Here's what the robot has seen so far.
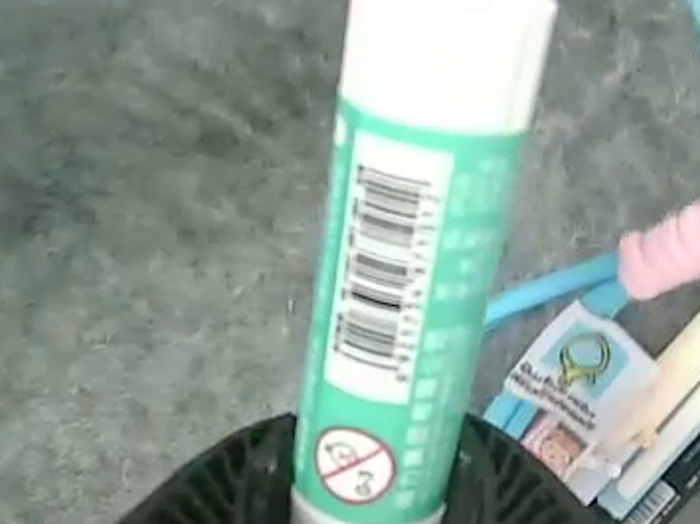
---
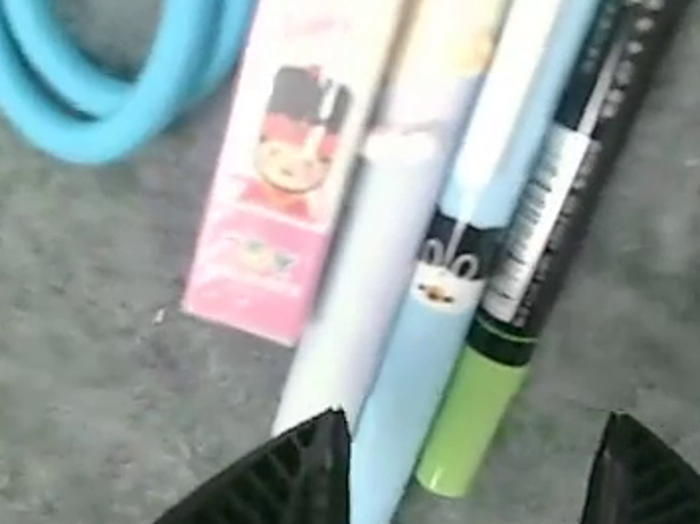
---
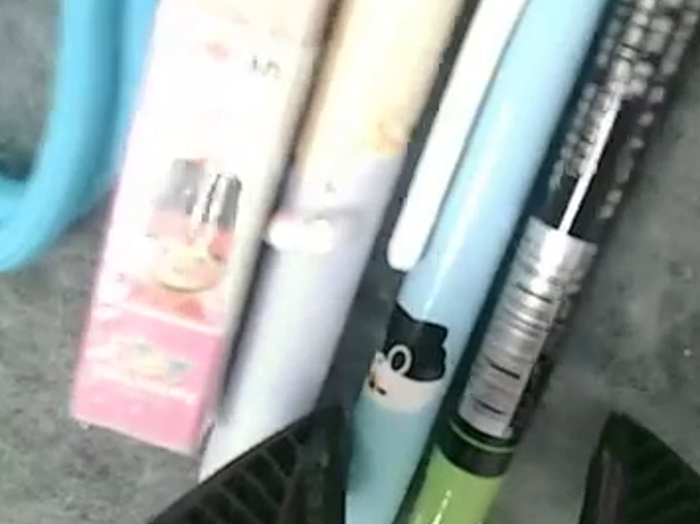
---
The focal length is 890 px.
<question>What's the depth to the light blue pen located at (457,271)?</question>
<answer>around 11.0 cm</answer>
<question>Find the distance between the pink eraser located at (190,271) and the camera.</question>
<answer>around 10.3 cm</answer>
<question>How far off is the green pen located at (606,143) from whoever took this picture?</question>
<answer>around 10.3 cm</answer>
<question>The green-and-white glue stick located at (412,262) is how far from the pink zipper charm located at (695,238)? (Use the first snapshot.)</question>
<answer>around 13.0 cm</answer>
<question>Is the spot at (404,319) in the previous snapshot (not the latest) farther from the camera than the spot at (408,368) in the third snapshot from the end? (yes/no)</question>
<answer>yes</answer>
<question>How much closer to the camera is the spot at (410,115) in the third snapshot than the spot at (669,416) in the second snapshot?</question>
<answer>3.5 cm</answer>
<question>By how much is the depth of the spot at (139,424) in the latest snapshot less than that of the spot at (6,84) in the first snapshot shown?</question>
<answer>11.3 cm</answer>
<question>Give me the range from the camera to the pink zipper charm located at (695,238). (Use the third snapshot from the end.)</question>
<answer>around 20.7 cm</answer>
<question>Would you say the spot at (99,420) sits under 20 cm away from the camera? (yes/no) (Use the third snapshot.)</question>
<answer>yes</answer>
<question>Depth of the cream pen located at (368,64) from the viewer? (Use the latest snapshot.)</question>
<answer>around 9.9 cm</answer>
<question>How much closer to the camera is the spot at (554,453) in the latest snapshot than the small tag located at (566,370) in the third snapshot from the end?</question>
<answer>10.2 cm</answer>
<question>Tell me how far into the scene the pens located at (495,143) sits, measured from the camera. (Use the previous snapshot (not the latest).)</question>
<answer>around 11.9 cm</answer>
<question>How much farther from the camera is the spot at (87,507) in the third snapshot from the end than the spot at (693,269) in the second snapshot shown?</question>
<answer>10.0 cm</answer>
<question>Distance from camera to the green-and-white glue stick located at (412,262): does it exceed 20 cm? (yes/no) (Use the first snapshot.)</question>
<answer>no</answer>
